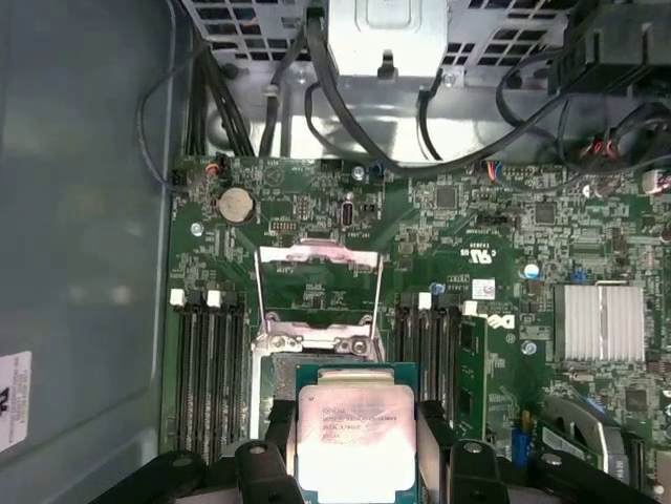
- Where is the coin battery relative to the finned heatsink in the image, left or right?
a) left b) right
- a)
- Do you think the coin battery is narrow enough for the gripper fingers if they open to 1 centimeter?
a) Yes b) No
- b)
